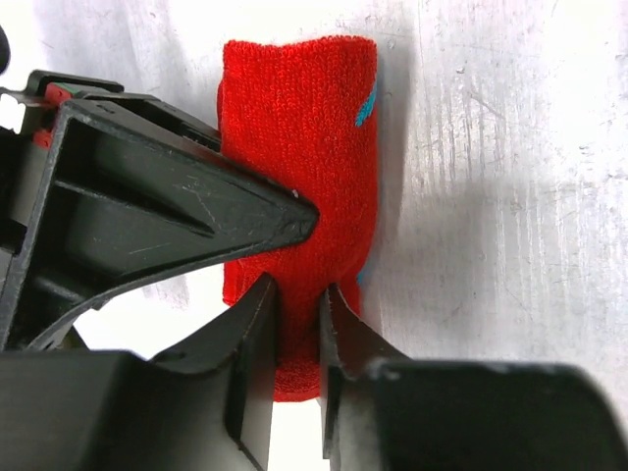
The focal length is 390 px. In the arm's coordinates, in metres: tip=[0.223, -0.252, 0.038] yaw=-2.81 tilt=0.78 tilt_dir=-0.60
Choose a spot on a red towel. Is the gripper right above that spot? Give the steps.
Red towel: at (297, 102)
Going straight down, the gripper lands at: (333, 263)
Offset right in the picture ≈ 0.006 m, ignoring height (the point only appears left of the landing spot because of the viewpoint)
Offset up in the picture ≈ 0.066 m
Picture right, in the arm's axes = (cos(yaw), sin(yaw)) = (cos(-2.81), sin(-2.81)) = (-0.946, -0.326)
Picture up, in the arm's axes = (-sin(yaw), cos(yaw)) = (0.326, -0.946)
Move = offset right · picture right + offset up · picture up = 0.006 · (-0.946, -0.326) + 0.066 · (0.326, -0.946) = (0.016, -0.064) m
Goal = tip + move = (0.223, -0.252) + (0.016, -0.064) = (0.239, -0.316) m
Distance to move = √(0.016² + (-0.064)²) = 0.066 m
Lined up (within 0.02 m)? 0.066 ≥ 0.02, so no
